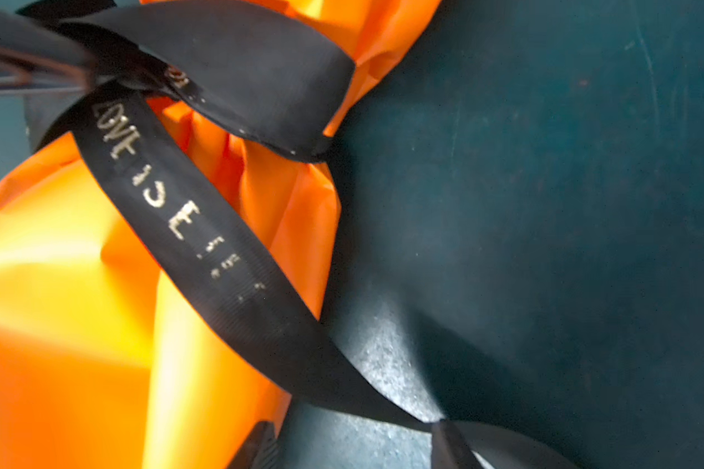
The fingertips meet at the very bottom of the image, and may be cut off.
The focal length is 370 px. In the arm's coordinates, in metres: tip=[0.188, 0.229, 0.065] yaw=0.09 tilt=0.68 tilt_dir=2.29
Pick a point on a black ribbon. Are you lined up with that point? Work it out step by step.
Black ribbon: at (193, 229)
Going straight down, the gripper lands at: (400, 378)
Error right in the image ≈ -0.036 m
Error up in the image ≈ 0.051 m
Image right, in the arm's axes = (cos(yaw), sin(yaw)) = (cos(0.09), sin(0.09)) = (0.996, 0.090)
Image up, in the arm's axes = (-sin(yaw), cos(yaw)) = (-0.090, 0.996)
Move = error right · image right + error up · image up = -0.036 · (0.996, 0.090) + 0.051 · (-0.090, 0.996) = (-0.040, 0.048) m
Goal = tip + move = (0.188, 0.229) + (-0.040, 0.048) = (0.148, 0.277) m
Length of the move = √((-0.040)² + 0.048²) = 0.062 m
Lined up (within 0.02 m)? 0.062 ≥ 0.02, so no
